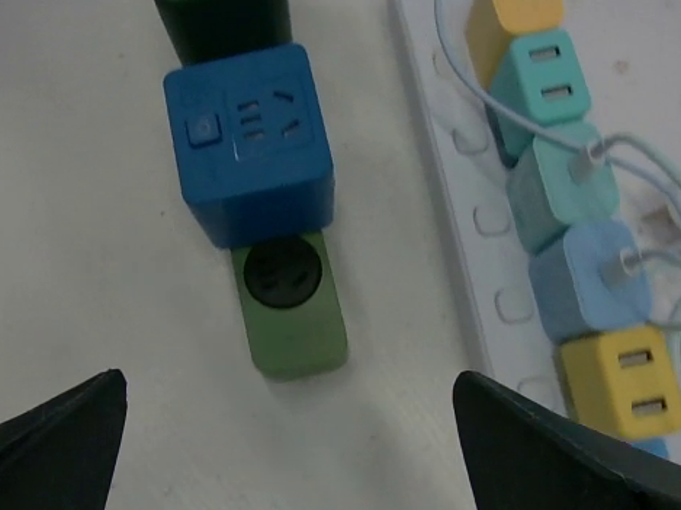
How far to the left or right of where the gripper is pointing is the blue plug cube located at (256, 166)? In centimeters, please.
1.3 to the left

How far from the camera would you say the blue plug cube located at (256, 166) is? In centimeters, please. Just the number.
21.5

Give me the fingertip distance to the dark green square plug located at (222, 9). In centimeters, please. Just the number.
17.7

